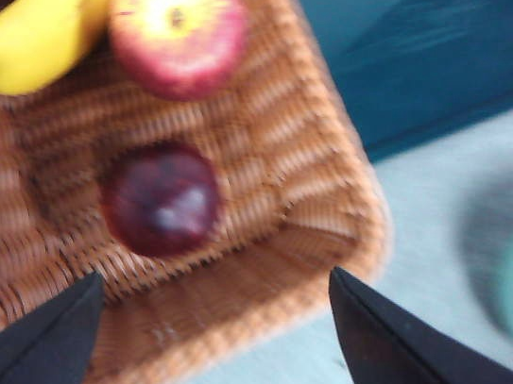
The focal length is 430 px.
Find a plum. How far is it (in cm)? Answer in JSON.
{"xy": [162, 199], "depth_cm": 19.1}
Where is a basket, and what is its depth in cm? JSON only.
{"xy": [305, 197], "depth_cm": 24.9}
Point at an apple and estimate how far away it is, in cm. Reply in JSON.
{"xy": [177, 23], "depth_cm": 20.4}
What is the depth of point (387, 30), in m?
0.306
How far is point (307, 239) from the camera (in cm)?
23.9
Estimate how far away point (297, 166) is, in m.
0.246
